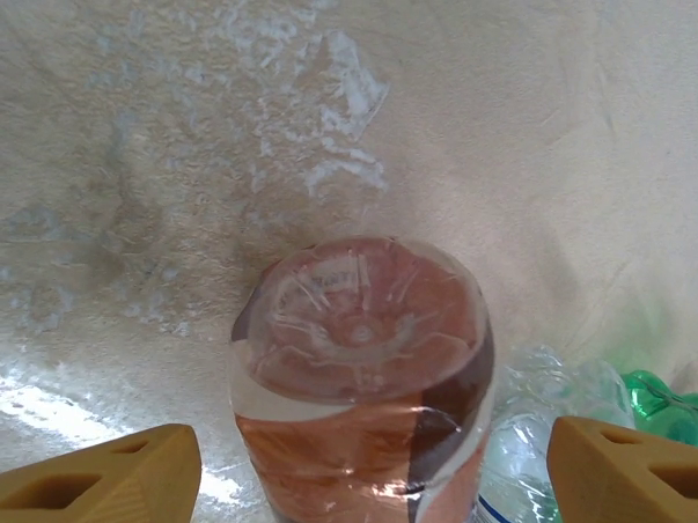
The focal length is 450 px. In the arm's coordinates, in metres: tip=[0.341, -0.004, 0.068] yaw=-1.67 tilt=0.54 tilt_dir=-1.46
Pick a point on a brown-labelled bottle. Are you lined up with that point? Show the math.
Brown-labelled bottle: pixel (365, 382)
Spot straight below the gripper: (369, 439)
Offset right in the picture ≈ -0.005 m
Offset up in the picture ≈ 0.018 m
Picture right, in the arm's axes = (cos(yaw), sin(yaw)) = (cos(-1.67), sin(-1.67)) = (-0.099, -0.995)
Picture up, in the arm's axes = (-sin(yaw), cos(yaw)) = (0.995, -0.099)
Move = offset right × picture right + offset up × picture up = -0.005 × (-0.099, -0.995) + 0.018 × (0.995, -0.099) = (0.018, 0.003) m
Target = tip + move = (0.341, -0.004) + (0.018, 0.003) = (0.359, -0.001) m
Distance to move = √(0.018² + 0.003²) = 0.018 m
Lined up (within 0.02 m)? 0.018 < 0.02, so yes
